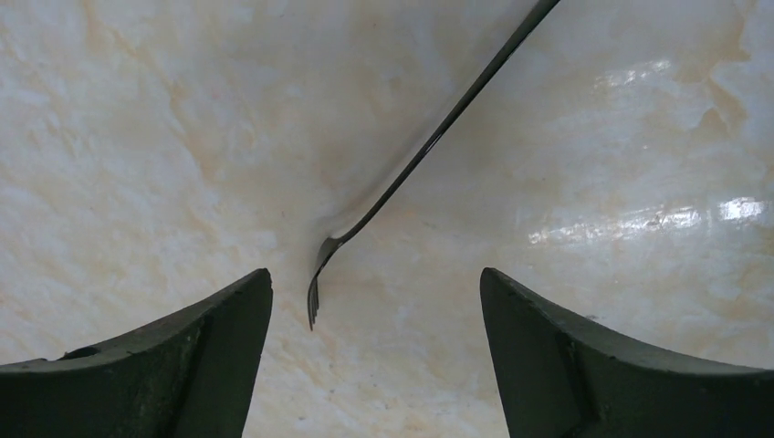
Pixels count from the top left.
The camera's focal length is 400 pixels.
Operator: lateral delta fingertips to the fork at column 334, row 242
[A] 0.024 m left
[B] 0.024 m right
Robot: [A]
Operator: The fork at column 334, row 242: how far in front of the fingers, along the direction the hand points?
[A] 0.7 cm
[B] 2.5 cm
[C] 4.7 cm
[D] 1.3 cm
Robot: [C]
